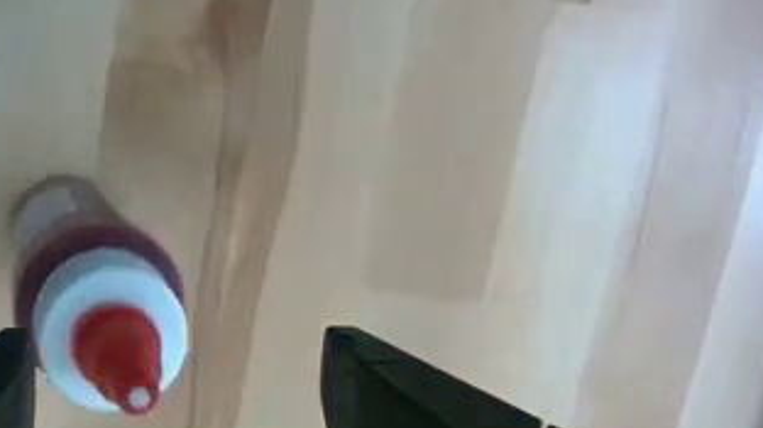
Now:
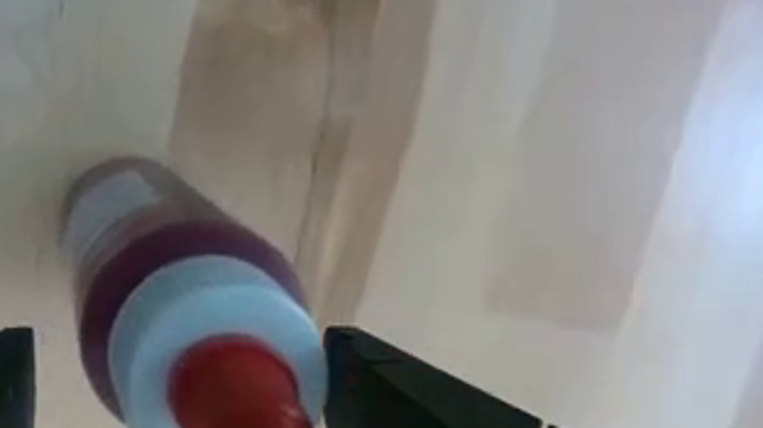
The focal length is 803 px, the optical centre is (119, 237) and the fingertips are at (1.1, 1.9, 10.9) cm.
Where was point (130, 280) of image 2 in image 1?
[49, 270]
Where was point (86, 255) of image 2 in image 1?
[22, 254]
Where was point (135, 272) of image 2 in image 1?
[52, 264]
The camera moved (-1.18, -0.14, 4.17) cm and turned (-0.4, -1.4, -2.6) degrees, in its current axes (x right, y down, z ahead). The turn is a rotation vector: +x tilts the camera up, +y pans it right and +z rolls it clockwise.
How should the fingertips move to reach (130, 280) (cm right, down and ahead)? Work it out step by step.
Same point in image 1: (49, 270)
Lens distortion: small
With the camera's turn undone = (49, 270) rotated by (0.4, 1.4, 2.6) degrees = (67, 262)
Shift in x = 67 − 130 = -63 px
Pixels from centre = 67 − 119 = -52 px
Depth = (focal length × move right − pixels from centre × move ahead) / shift = (803 × (-1.18) − (-52) × 4.17) / (-63) = (-947.54 − (-216.84)) / (-63) = -730.7 / (-63) = 11.6 cm
Right of the camera = (x − centre x) × depth / focal length = (130 − 119) × 11.6 / 803 = 0.2 cm
Down from the camera = (y − centre y) × depth / focal length = (280 − 237) × 11.6 / 803 = 0.6 cm
From the fingertips = (right, down, depth) − fingertips = (0.2, 0.6, 11.6) − (1.1, 1.9, 10.9) = (-0.9, -1.3, 0.7) cm
Is that point where the fingertips would close? maybe
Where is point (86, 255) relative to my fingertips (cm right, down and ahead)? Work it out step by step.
Same point in image 1: (22, 254)
Lens distortion: small
With the camera's turn undone = (22, 254) rotated by (0.4, 1.4, 2.6) degrees = (41, 244)
Shift in x = 41 − 86 = -45 px
Pixels from centre = 41 − 119 = -78 px
Depth = (focal length × move right − pixels from centre × move ahead) / shift = (803 × (-1.18) − (-78) × 4.17) / (-45) = (-947.54 − (-325.26)) / (-45) = -622.28 / (-45) = 13.8 cm
Right of the camera = (x − centre x) × depth / focal length = (86 − 119) × 13.8 / 803 = -0.6 cm
Down from the camera = (y − centre y) × depth / focal length = (255 − 237) × 13.8 / 803 = 0.3 cm
From the fingertips = (right, down, depth) − fingertips = (-0.6, 0.3, 13.8) − (1.1, 1.9, 10.9) = (-1.7, -1.6, 2.9) cm
Is that point where the fingertips would close? no
